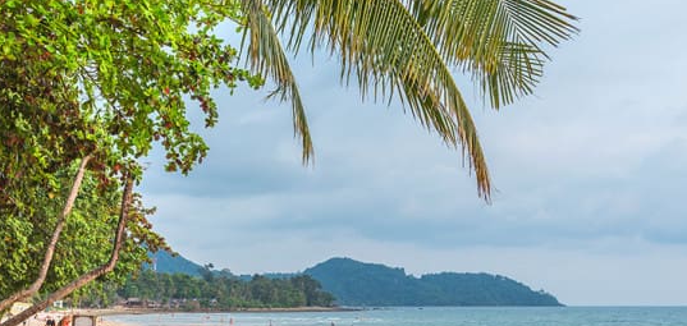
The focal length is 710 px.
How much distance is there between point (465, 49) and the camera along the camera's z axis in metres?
5.36

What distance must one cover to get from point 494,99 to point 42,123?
25.4ft

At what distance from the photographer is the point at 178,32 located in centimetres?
927

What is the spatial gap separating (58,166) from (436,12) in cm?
857

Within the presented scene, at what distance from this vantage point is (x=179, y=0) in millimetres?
9782

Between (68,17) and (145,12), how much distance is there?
86 centimetres

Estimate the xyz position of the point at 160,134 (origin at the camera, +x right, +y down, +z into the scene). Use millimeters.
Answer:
(-2598, -395, 9917)

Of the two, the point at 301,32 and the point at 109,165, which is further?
the point at 109,165

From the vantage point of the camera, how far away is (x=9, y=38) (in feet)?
23.5

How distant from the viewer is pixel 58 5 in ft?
24.7

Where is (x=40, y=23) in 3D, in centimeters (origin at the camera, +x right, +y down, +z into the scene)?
(-340, -156, 783)

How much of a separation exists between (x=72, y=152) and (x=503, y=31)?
7.92 metres

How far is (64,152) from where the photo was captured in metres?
11.2

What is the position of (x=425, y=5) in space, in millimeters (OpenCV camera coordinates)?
(622, -1212, 5630)

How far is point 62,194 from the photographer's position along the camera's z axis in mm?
19054

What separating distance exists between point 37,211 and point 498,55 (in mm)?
15943

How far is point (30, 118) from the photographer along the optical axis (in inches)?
424

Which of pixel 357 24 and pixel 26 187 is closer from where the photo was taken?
pixel 357 24

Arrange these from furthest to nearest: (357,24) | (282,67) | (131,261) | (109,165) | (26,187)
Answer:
(131,261)
(26,187)
(109,165)
(282,67)
(357,24)

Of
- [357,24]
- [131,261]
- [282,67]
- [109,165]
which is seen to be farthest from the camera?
[131,261]

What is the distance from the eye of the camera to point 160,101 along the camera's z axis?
9.14 metres

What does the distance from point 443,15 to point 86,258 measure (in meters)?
17.3

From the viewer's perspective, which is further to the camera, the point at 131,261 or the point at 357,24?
the point at 131,261
